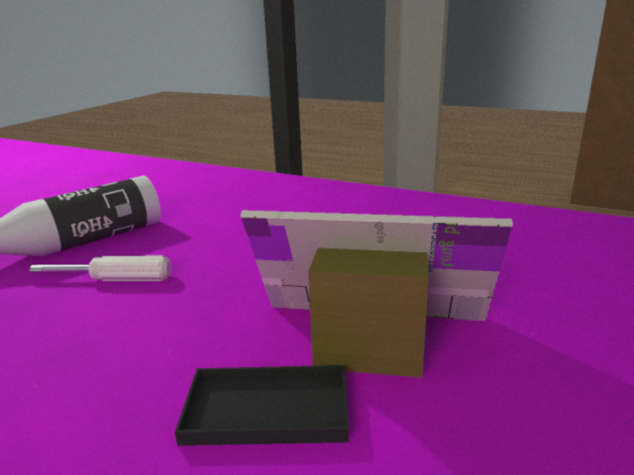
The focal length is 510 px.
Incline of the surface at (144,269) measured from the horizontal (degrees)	68
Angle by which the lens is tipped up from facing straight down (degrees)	65
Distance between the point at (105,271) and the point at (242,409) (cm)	20.6
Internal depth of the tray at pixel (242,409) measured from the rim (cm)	0.8
